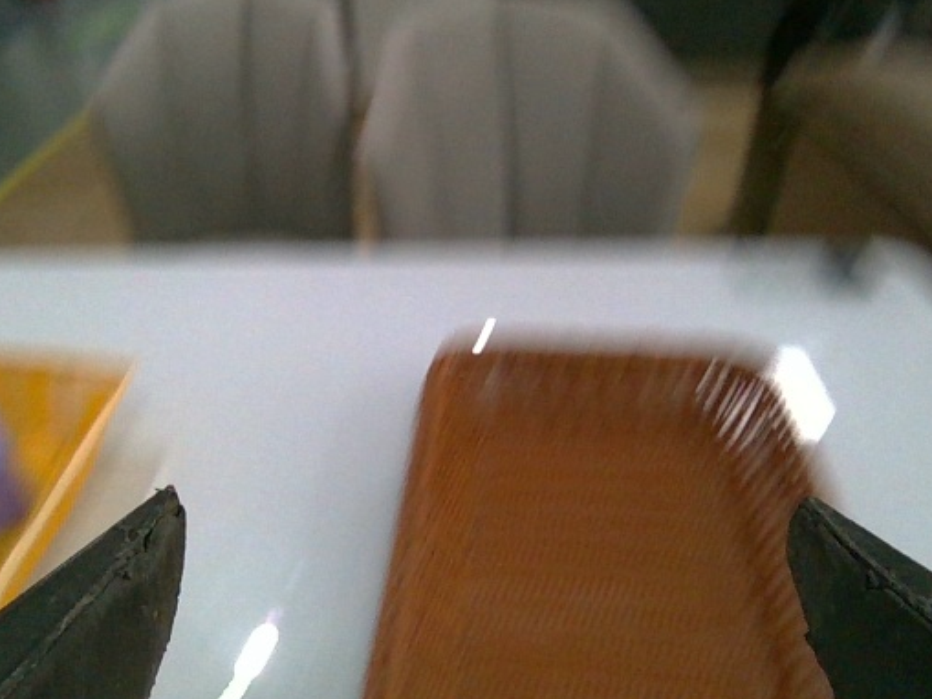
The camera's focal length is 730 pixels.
In the gripper's camera frame, the direction toward the brown basket at (x=592, y=619) is down.
The left-right offset of the brown basket at (x=592, y=619) with respect to the end effector is 3.2 inches right.
